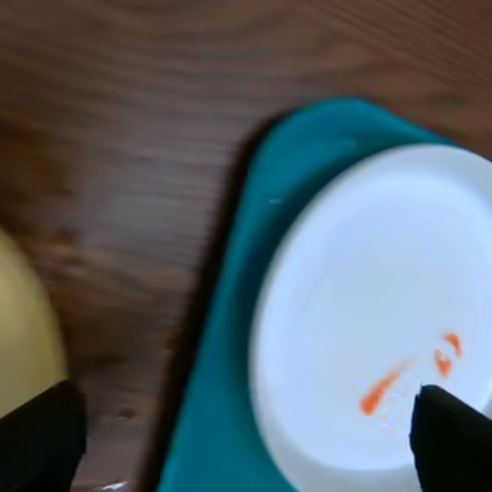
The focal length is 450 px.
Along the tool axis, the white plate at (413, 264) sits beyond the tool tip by 132 millimetres.
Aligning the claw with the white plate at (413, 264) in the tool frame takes 85 millimetres to the right and 37 millimetres down.
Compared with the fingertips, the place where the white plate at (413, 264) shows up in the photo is higher.
